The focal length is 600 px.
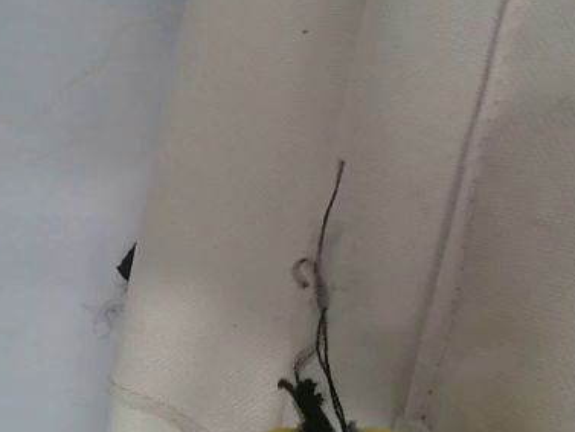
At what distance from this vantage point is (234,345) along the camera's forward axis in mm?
144

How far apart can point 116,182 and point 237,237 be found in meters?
0.065

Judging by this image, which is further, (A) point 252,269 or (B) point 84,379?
(B) point 84,379

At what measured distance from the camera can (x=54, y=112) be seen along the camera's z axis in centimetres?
19.7

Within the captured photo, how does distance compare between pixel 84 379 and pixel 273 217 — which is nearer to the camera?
pixel 273 217

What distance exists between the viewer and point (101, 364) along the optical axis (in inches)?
7.54

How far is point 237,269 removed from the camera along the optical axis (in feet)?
0.475

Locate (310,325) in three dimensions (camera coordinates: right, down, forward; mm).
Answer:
(5, 25, 138)

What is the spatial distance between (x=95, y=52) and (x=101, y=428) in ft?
0.392

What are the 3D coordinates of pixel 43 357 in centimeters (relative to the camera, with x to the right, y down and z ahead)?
(-7.9, 4.6, 19.5)

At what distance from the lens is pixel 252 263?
144 mm

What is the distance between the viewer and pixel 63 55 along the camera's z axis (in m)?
0.197

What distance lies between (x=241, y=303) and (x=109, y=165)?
7.6 centimetres

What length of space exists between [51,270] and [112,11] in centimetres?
8.5

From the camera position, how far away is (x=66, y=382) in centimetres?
19.4

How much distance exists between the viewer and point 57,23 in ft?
0.650

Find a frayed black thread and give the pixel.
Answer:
[327, 405]
